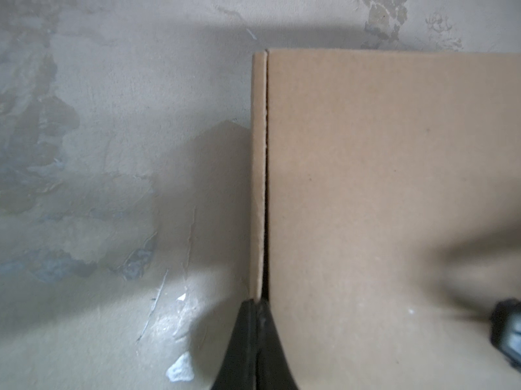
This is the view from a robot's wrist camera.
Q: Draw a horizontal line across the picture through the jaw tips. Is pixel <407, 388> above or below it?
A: below
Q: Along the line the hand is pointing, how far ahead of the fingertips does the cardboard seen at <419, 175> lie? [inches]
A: roughly 1.4 inches
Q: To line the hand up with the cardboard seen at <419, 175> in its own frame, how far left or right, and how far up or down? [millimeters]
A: right: 83 millimeters and up: 45 millimeters
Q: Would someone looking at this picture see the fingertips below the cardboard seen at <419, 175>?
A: yes
